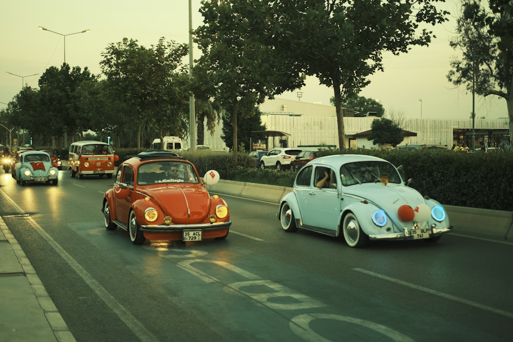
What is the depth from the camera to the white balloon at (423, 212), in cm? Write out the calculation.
Opposite edges: (422, 203), (422, 222)
Actual size across the line of sight ≈ 30.5 cm
Apparent size = 222 - 203 = 19 px
Focal length ≈ 600 px
Distance = focal length · actual size / apparent size = 600 · 30.5 / 19 = 963.2 cm
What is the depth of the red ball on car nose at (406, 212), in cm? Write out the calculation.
Opposite edges: (405, 204), (405, 222)
Actual size across the line of sight ≈ 28.3 cm
Apparent size = 222 - 204 = 18 px
Distance = focal length · actual size / apparent size = 600 · 28.3 / 18 = 943.3 cm
